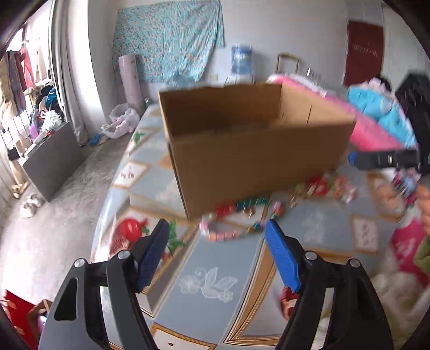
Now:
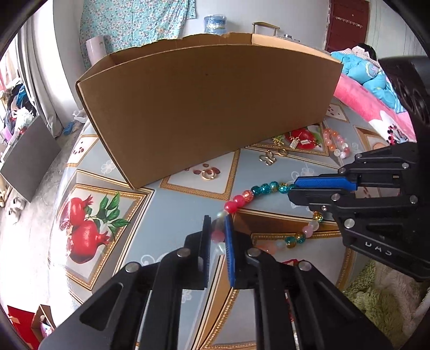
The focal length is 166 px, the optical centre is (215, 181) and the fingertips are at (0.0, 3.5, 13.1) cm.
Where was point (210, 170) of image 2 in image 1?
[249, 208]
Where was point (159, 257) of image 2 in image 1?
[209, 269]
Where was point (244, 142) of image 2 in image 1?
[274, 186]
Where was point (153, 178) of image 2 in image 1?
[205, 211]
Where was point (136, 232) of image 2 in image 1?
[191, 252]
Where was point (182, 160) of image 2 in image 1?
[230, 200]
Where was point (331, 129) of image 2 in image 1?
[342, 175]
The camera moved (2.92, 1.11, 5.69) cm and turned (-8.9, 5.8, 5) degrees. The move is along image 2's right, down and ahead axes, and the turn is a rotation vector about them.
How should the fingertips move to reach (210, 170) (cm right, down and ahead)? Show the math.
In image 1: (249, 208)
Lens distortion: small
Without the rotation = (249, 208) rotated by (8.9, -5.8, -5) degrees = (233, 180)
Parallax in x = 233 - 210 = 23 px
Pixels from centre = 233 - 215 = 18 px
Depth = (focal length * move right - pixels from centre * move ahead) / parallax = (166 * 2.92 - 18 * 5.69) / 23 = (484.72 - 102.42) / 23 = 382.3 / 23 = 16.6 cm
Right of the camera = (x - centre x) * depth / focal length = (210 - 215) * 16.6 / 166 = -0.5 cm
Down from the camera = (y - centre y) * depth / focal length = (170 - 181) * 16.6 / 166 = -1.1 cm
Offset = (right, down, depth) - fingertips = (-0.5, -1.1, 16.6) - (0.0, 3.5, 13.1) = (-0.5, -4.6, 3.5) cm
Between the fingers? no
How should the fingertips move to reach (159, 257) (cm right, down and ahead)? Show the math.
In image 1: (209, 269)
Lens distortion: too large to triangulate
Depth by eye ~ 11.5 cm
Right of the camera ~ -4.4 cm
Down from the camera ~ 5.9 cm
Offset = (right, down, depth) - fingertips = (-4.4, 5.9, 11.5) - (0.0, 3.5, 13.1) = (-4.4, 2.4, -1.6) cm
Between the fingers? no
